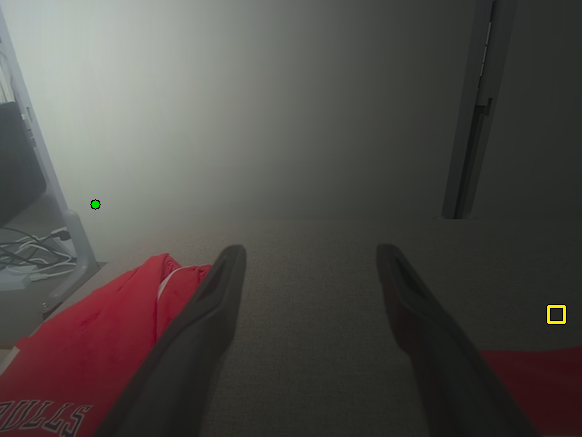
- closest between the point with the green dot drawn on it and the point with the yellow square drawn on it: The point with the yellow square drawn on it.
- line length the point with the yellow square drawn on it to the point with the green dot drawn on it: 92 cm.
